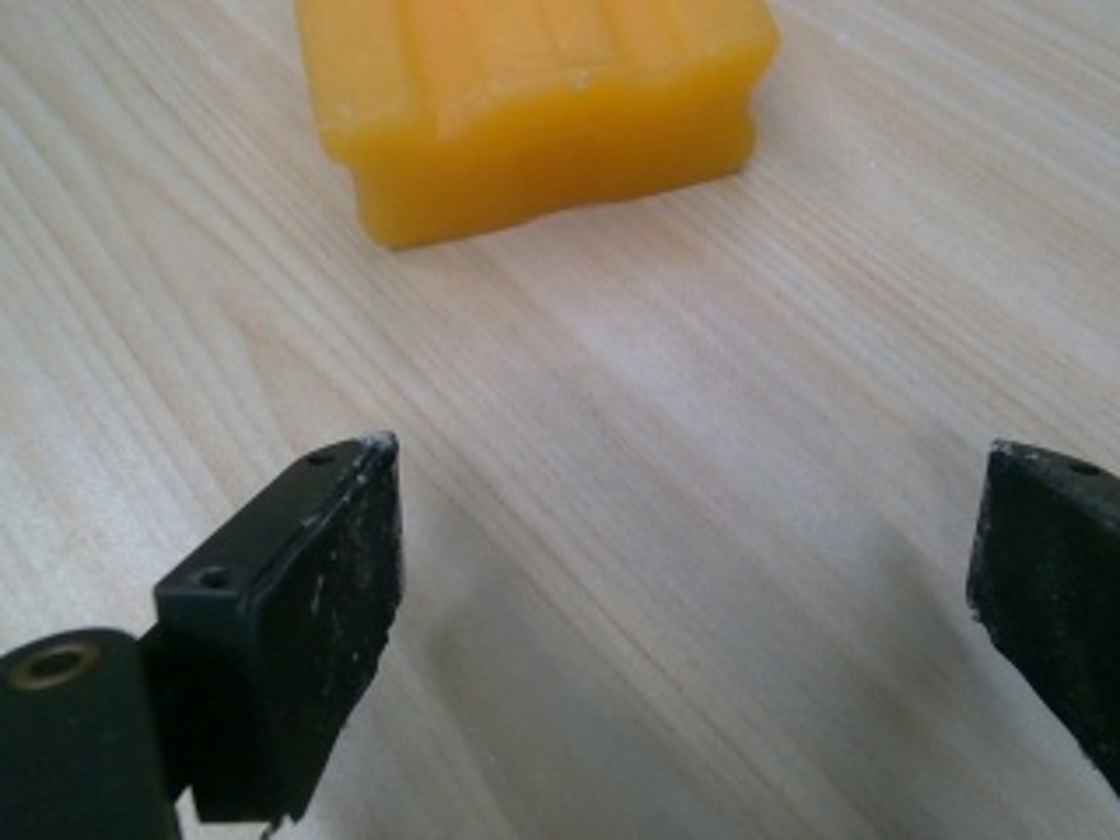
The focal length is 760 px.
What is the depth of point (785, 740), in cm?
10.2
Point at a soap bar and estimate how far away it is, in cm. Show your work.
Pixel: (512, 110)
Endpoints: (320, 124), (750, 124)
Span in pixels = 750 - 320 = 430 px
True span: about 6.7 cm
Distance from the camera = focal length * true span / span in pixels = 760 * 6.7 / 430 = 11.8 cm
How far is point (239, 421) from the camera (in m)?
0.123
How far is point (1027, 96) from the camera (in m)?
0.147
